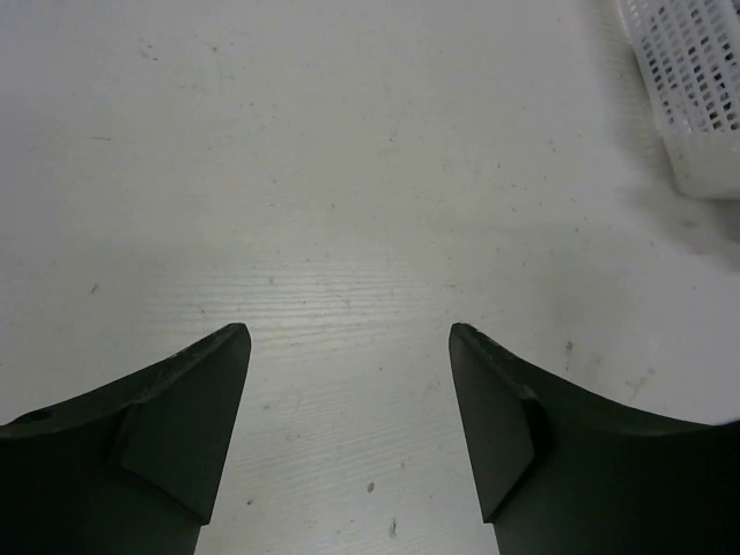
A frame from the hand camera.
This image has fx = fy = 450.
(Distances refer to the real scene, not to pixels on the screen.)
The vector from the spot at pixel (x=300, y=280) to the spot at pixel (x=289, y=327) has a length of 31 mm.
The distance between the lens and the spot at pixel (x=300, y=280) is 279 mm.
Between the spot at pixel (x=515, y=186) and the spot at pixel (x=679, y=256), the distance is 217 mm.
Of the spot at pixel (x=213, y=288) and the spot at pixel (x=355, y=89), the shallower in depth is the spot at pixel (x=213, y=288).
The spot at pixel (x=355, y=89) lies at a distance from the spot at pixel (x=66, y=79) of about 185 mm.
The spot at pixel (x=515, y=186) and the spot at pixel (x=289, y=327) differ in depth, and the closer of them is the spot at pixel (x=289, y=327).
